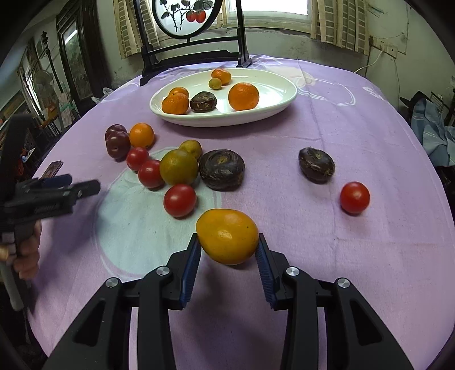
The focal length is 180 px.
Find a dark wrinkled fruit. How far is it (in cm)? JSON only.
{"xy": [222, 170], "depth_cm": 15.5}
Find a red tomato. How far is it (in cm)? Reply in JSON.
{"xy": [180, 200], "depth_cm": 14.1}
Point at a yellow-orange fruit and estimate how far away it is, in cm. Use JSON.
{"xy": [227, 236], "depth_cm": 9.9}
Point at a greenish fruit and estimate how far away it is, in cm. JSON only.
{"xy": [178, 167], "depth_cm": 15.0}
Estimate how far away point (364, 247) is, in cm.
11.4
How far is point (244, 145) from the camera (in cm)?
20.6
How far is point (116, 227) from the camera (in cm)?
15.3
